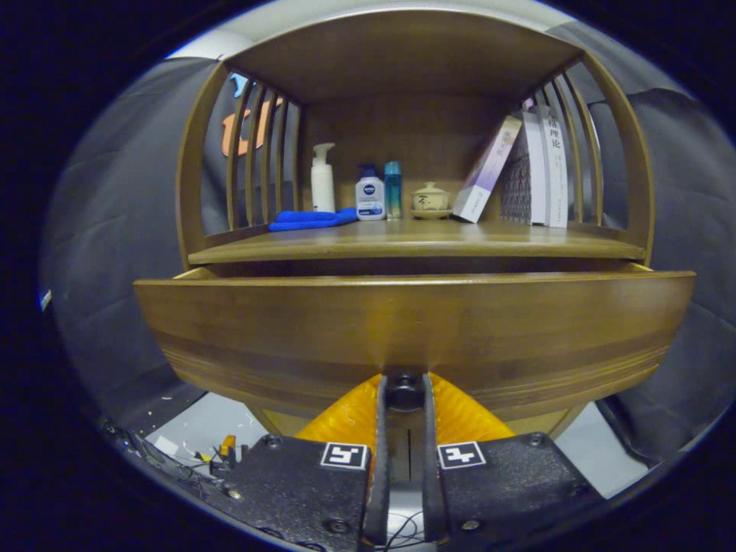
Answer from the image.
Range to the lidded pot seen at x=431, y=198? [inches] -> 17.1
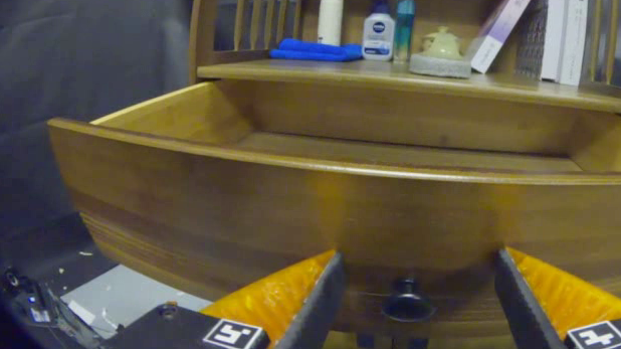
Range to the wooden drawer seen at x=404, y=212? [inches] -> 5.1
